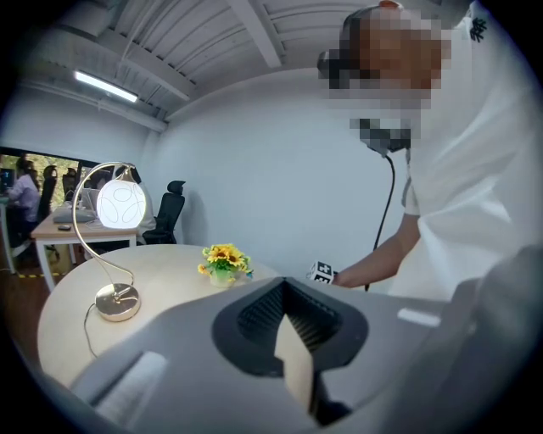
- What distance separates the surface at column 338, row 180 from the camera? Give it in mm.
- 878 mm.
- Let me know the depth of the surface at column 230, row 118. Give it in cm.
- 131.7 cm.
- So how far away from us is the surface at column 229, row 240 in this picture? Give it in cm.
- 126.5 cm.
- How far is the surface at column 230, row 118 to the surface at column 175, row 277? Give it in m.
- 1.711 m.
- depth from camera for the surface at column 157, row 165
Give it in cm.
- 206.7 cm.
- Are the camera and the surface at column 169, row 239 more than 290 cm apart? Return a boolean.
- False
